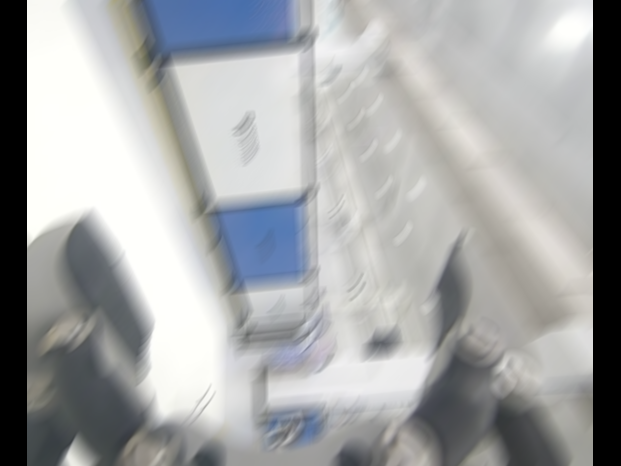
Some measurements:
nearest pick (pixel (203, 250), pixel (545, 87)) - pixel (203, 250)
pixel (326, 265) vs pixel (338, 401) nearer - pixel (338, 401)
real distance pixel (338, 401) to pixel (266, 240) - 1.78 meters
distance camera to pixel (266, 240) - 2.58 meters
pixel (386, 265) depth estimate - 5.42 meters
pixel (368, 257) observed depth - 5.43 meters
